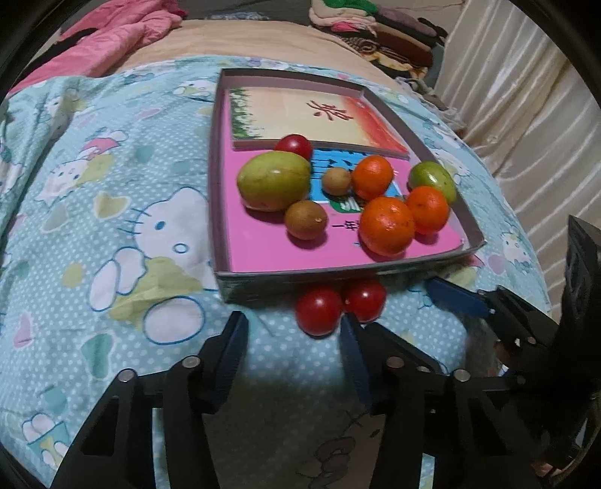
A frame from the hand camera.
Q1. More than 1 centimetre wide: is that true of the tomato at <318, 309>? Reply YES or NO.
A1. YES

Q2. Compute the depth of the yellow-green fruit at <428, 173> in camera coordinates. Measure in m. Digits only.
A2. 0.182

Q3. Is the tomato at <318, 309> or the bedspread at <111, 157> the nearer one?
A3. tomato

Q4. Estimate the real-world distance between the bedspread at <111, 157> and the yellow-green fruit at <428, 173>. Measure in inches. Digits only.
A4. 11.6

